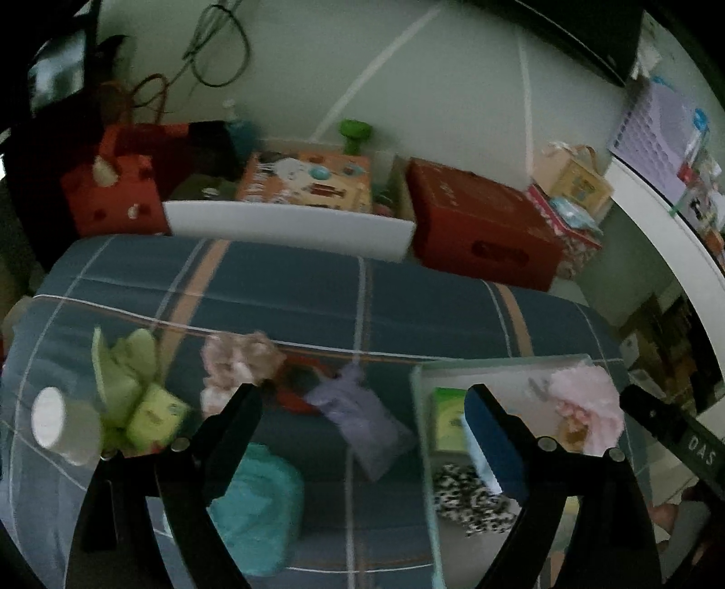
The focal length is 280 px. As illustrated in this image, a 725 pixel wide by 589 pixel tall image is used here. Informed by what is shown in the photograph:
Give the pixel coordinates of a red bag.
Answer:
(118,190)

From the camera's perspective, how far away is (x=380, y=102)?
1.598ft

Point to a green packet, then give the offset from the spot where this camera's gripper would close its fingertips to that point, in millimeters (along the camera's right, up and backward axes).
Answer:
(447, 424), offset (77, -67, -98)

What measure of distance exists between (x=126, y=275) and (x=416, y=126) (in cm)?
63.7

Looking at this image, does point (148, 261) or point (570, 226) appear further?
point (570, 226)

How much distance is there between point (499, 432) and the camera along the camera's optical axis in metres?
0.079

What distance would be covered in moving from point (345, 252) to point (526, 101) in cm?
58.9

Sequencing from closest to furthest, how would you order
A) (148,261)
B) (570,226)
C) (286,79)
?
1. (148,261)
2. (286,79)
3. (570,226)

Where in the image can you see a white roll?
[61,426]

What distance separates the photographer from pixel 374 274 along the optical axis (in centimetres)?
36.7

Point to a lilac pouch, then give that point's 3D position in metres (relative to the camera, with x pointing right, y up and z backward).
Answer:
(363, 422), at (0.001, -0.090, -0.216)

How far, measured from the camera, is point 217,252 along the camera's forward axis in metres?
0.340

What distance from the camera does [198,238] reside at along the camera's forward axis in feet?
1.158

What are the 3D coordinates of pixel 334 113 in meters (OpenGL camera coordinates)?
(-0.060, 0.445, -0.508)

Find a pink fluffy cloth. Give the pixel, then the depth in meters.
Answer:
(589,399), 0.220 meters

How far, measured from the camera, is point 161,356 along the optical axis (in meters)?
0.235

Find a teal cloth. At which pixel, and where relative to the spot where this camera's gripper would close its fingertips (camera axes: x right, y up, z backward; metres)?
[256,503], offset (-0.058, -0.071, 0.011)

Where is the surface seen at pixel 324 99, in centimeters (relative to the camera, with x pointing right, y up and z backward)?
(-8.1, 46.7, -48.0)

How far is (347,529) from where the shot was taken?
0.179 metres

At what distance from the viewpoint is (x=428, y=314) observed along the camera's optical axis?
0.340 metres

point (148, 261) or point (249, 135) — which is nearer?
point (148, 261)

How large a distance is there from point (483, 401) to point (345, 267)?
29.4cm

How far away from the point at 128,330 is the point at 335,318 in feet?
0.825
